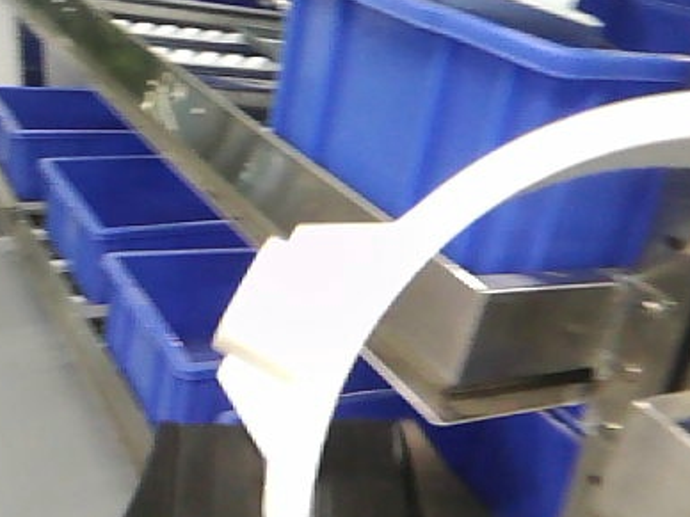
How much farther from the camera is point (x=96, y=439) than the grey tray seen at (x=553, y=22)? Answer in a sentence. Answer: The distance from the camera to point (x=96, y=439) exceeds that to the grey tray seen at (x=553, y=22) by 1.22 m.
Estimate depth: point (x=34, y=93). Answer in a sentence. Answer: The camera's distance to point (x=34, y=93) comes out to 2.09 m.
From where this photo was taken, how far away is point (x=360, y=286)? Answer in a sentence. Answer: From the lens, point (x=360, y=286) is about 0.12 m away.
